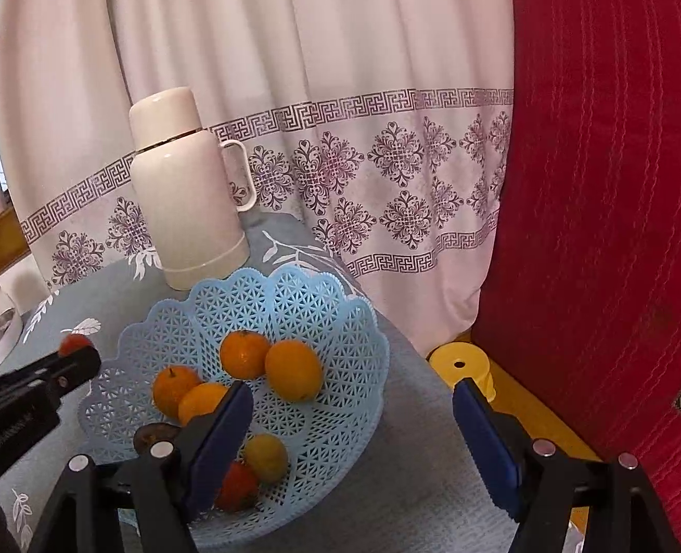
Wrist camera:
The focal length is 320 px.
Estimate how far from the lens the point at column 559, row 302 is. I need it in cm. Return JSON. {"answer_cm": 75.8}
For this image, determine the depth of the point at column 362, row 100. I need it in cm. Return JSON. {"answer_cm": 62.2}
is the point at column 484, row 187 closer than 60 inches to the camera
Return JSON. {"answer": true}
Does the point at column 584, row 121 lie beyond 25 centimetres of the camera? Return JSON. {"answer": true}
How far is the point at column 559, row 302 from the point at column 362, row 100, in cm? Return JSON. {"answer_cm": 74.6}
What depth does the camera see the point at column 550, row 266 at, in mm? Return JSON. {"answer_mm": 774}
